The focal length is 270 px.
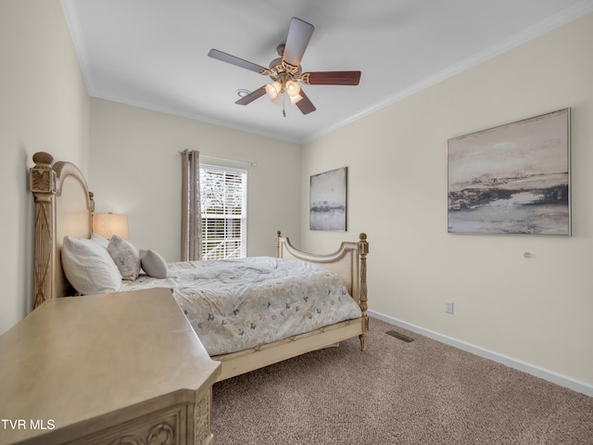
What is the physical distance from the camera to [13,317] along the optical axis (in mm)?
1094

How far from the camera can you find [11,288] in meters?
1.08

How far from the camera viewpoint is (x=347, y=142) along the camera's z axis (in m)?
3.88

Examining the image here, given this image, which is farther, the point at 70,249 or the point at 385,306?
the point at 385,306

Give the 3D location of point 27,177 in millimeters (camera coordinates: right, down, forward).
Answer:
(-1265, -211, 1251)

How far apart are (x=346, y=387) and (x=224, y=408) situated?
846 mm

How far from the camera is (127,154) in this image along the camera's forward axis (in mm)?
3289

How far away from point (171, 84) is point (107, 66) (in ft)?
1.92

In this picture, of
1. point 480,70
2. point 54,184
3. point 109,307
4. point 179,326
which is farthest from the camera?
point 480,70

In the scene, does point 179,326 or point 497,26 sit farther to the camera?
point 497,26

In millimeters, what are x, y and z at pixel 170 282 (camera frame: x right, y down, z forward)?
(-951, 453, 2018)

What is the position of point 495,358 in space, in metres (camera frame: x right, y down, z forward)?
(1.73, 1.18, 2.31)

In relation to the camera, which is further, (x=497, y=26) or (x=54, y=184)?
(x=497, y=26)

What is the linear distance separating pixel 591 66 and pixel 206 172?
399 cm

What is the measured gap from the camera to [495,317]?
2.34 metres

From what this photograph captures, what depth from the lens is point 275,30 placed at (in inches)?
84.0

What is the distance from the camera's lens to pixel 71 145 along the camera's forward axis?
2.23m

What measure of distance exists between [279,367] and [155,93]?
3.24 m

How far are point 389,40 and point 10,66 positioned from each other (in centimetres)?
244

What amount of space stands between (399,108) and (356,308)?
7.72 ft

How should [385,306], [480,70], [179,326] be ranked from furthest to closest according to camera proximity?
[385,306] > [480,70] > [179,326]

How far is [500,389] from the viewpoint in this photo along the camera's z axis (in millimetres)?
1906

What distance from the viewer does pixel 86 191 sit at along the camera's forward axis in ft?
7.77
